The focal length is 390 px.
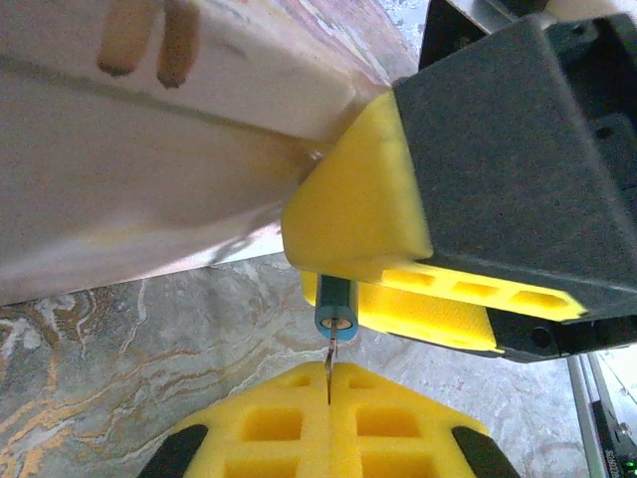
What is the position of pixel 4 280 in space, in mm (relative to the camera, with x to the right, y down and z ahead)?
(-65, 8, 79)

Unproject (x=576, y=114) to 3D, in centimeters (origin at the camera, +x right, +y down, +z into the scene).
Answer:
(4.4, -2.2, 6.7)

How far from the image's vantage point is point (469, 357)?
257 millimetres

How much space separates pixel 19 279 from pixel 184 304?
0.160 ft

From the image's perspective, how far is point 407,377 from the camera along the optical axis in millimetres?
193

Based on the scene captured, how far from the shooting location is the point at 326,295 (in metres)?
0.095

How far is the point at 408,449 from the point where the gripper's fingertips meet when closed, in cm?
3.6

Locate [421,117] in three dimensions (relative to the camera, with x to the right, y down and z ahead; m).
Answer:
(0.018, -0.023, 0.073)

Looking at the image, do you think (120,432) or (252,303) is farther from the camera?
(252,303)

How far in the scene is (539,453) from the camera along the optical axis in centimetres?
25.4

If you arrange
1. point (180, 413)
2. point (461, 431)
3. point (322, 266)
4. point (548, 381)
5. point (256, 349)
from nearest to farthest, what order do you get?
1. point (461, 431)
2. point (322, 266)
3. point (180, 413)
4. point (256, 349)
5. point (548, 381)

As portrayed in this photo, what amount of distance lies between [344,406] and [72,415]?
64 mm

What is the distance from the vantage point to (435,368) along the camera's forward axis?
21.7cm

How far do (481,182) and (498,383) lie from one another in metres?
0.246

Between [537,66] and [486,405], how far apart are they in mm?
220

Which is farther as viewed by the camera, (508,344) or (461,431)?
(508,344)

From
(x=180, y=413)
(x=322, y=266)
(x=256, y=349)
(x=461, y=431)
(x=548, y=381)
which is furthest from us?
(x=548, y=381)

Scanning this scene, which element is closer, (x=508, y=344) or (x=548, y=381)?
(x=508, y=344)

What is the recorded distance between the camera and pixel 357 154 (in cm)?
7.8

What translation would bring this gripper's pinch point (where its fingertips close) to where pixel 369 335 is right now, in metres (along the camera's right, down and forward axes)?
(0.021, 0.011, 0.096)

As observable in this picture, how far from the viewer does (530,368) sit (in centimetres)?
33.4

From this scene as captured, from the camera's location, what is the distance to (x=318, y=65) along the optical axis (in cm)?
6.3

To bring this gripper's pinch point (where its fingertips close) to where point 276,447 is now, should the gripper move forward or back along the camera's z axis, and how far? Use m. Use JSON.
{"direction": "back", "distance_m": 0.034}

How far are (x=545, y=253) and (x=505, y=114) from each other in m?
0.027

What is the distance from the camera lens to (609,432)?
0.369 m

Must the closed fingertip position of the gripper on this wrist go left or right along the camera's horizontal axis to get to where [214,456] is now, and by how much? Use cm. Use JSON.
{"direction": "left", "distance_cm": 1.7}

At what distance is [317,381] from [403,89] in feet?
0.201
